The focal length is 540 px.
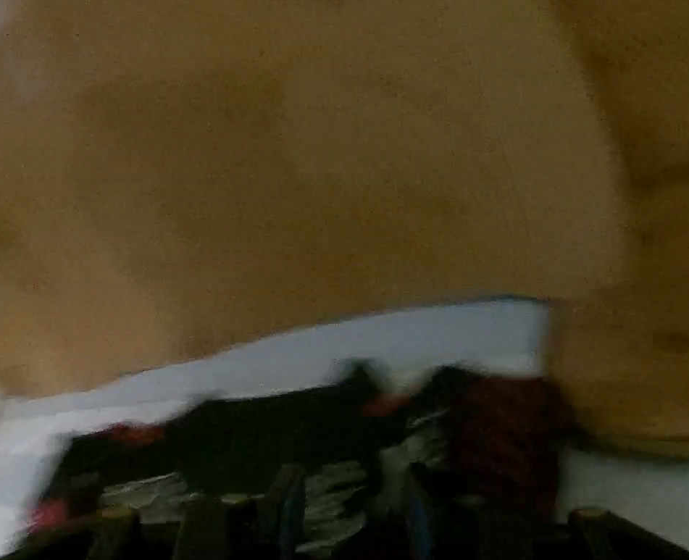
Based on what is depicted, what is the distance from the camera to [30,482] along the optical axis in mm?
397

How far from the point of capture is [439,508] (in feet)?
0.319

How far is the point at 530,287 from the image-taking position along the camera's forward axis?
10.66 inches

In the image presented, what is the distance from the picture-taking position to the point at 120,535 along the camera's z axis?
0.251 feet

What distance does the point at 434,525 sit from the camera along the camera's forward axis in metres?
0.090

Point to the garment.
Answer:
(233,419)

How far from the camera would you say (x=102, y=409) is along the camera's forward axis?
0.418 m
